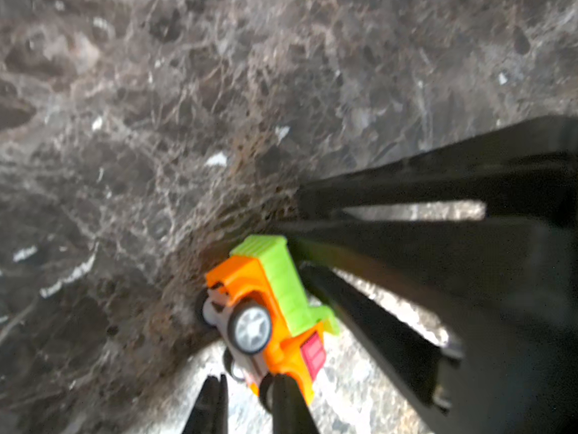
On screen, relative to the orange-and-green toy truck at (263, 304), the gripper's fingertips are lower.
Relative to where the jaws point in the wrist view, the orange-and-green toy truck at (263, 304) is 1.7 centimetres up.
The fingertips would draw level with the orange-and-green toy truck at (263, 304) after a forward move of 1.4 centimetres.
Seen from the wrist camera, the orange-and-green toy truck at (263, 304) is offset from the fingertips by 0.4 centimetres right.
